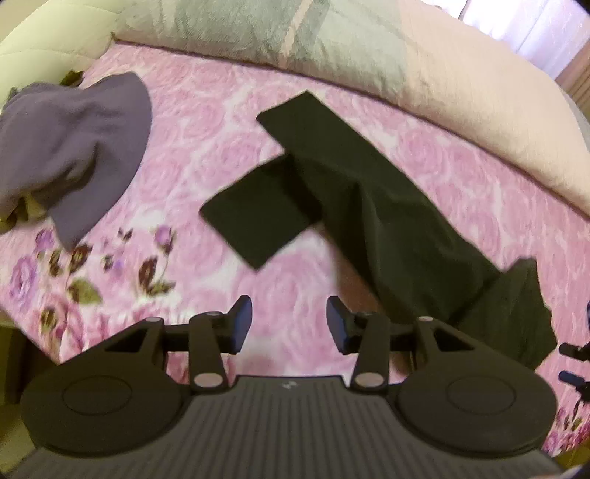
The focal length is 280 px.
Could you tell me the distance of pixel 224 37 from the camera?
1.643ft

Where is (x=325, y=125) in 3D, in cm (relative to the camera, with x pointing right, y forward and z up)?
(7.3, 51.1, 21.6)

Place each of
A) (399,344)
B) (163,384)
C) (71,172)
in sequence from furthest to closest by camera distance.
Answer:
1. (71,172)
2. (399,344)
3. (163,384)

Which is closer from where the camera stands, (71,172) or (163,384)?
(163,384)

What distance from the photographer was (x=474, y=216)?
48.6 cm

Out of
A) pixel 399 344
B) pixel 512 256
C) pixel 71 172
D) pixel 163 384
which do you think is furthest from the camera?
pixel 512 256

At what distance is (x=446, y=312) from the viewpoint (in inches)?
15.28

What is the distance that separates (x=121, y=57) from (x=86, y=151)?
44.1 cm

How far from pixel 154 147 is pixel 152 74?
0.848 ft

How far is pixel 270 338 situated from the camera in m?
0.37

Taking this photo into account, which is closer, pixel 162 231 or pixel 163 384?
pixel 163 384

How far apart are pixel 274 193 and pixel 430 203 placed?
0.951 feet

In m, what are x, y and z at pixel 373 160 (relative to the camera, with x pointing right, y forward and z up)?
(0.162, 0.488, 0.139)

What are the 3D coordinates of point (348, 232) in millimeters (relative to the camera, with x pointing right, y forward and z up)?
(89, 397, 2)

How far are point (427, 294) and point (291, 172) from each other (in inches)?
11.88

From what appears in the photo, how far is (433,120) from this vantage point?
0.55m

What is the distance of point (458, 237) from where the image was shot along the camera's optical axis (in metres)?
0.45

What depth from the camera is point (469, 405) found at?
4.3 cm

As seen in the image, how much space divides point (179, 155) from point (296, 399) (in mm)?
493

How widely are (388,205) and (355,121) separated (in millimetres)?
204

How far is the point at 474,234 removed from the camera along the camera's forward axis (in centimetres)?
46.9

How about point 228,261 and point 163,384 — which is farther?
point 228,261

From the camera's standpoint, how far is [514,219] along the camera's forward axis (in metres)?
0.49
